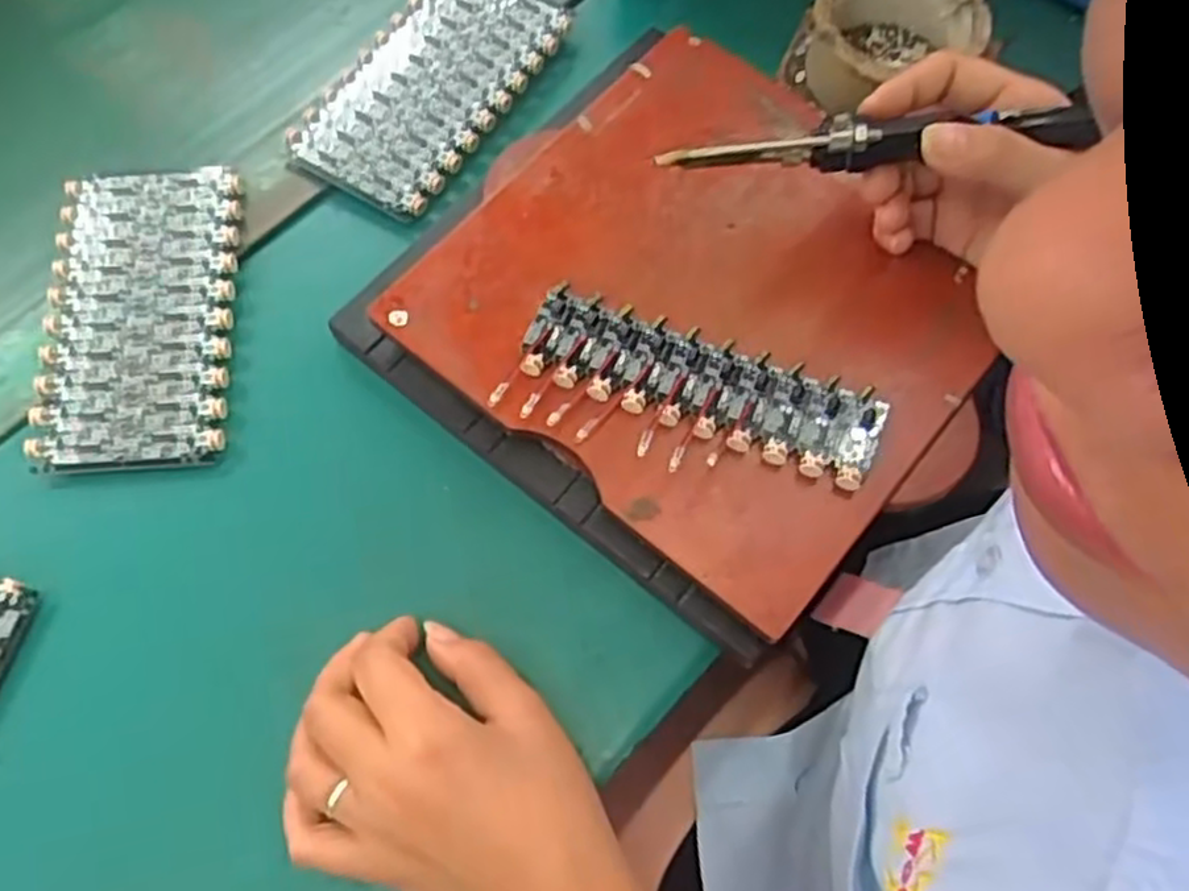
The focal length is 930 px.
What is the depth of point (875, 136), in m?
0.368
